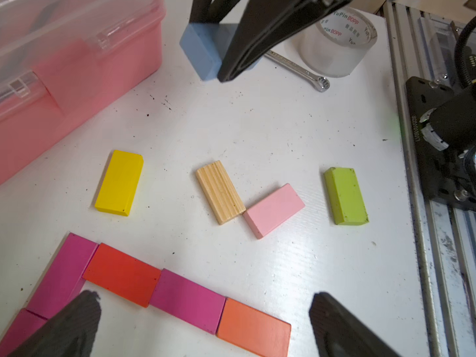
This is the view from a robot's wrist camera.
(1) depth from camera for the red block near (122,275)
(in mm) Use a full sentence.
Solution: The camera is separated from the red block near (122,275) by 188 mm.
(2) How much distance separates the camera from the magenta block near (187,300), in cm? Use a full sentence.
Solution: From where the picture was taken, the magenta block near (187,300) is about 18.6 cm away.
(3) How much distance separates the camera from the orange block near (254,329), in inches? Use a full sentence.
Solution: Measured from the camera, the orange block near (254,329) is 7.2 in away.
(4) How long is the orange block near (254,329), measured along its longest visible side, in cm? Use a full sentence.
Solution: Taking its longest dimension, the orange block near (254,329) measures about 6.0 cm.
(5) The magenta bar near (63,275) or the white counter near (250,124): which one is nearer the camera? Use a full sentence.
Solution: Between the magenta bar near (63,275) and the white counter near (250,124), the one more in the foreground is the magenta bar.
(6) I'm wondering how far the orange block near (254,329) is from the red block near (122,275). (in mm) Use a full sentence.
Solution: Measured point to point, the red block near (122,275) and the orange block near (254,329) are 119 mm apart.
